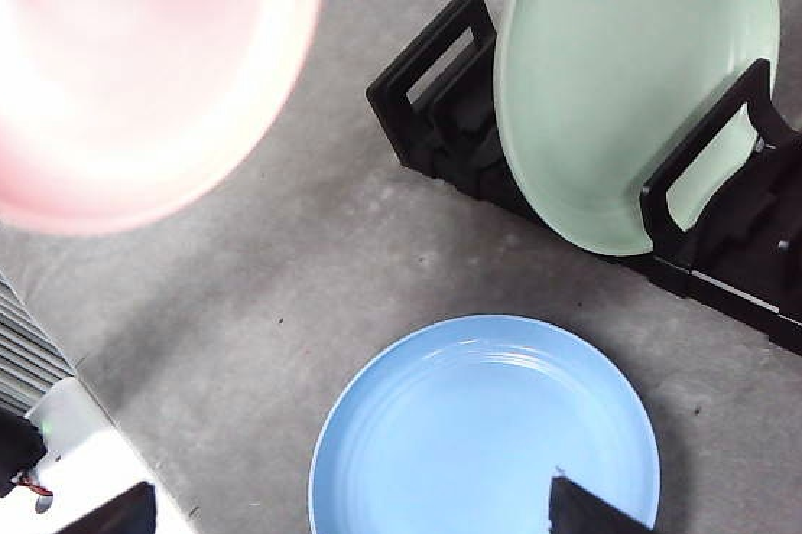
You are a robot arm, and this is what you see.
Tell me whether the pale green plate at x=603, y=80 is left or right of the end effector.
right
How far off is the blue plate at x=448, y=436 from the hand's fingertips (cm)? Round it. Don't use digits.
twenty-eight centimetres
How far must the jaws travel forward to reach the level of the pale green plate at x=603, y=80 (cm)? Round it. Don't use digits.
twenty-nine centimetres
